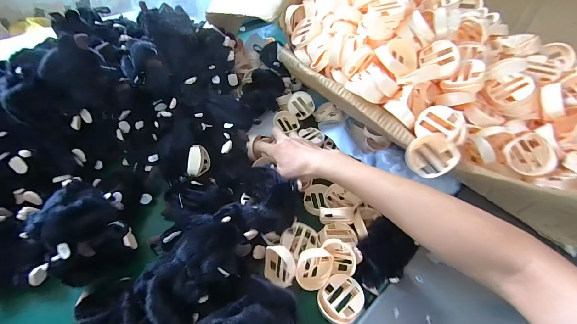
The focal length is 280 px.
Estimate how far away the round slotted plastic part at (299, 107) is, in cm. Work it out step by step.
Edge pixels: (290, 96), (312, 113)
Actual span ≈ 6.3 cm
Span in pixels = √((312 − 290)² + (113 − 96)²) = 28 px
Depth = focal length × actual span ÷ span in pixels = 280 × 6.3 ÷ 28 = 63.0 cm
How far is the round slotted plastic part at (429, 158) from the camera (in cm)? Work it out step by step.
Edge pixels: (404, 155), (461, 155)
Actual span ≈ 7.6 cm
Span in pixels = 461 − 404 = 57 px
Depth = focal length × actual span ÷ span in pixels = 280 × 7.6 ÷ 57 = 37.3 cm
